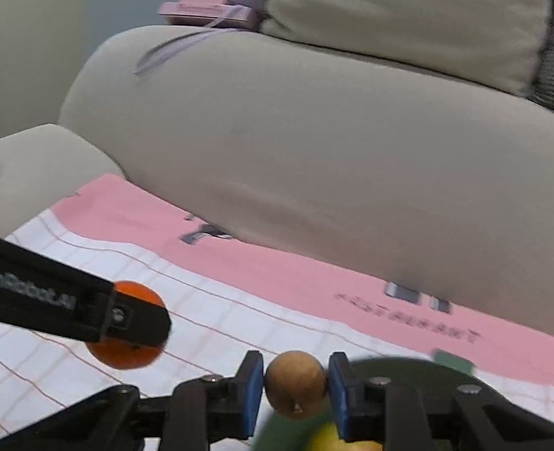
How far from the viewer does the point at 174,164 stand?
604mm

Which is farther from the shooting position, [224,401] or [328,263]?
[328,263]

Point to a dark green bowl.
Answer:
[413,372]

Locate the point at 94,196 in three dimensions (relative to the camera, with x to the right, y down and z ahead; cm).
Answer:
(-27.2, -4.7, 57.1)

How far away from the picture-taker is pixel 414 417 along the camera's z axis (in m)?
0.074

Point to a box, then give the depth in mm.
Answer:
[204,11], 653 mm

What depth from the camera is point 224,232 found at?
0.579 metres

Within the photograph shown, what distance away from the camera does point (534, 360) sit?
0.371 metres

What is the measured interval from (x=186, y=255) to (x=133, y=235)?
0.088 meters

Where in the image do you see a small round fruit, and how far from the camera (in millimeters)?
(295, 383), 124 millimeters

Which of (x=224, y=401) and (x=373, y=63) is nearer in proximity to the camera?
(x=224, y=401)

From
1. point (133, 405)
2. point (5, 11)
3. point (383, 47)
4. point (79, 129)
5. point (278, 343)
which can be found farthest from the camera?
point (5, 11)

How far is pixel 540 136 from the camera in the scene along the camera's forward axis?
43.8cm

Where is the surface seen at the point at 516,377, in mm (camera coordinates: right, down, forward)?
(247, 152, 349)

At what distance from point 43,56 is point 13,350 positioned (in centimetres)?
164.3

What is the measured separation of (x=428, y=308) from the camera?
1.461 feet

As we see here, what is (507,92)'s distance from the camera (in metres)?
0.495

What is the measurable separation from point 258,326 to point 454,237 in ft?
0.863

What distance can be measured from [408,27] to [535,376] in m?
0.464

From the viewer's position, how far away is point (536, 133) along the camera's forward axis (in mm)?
441
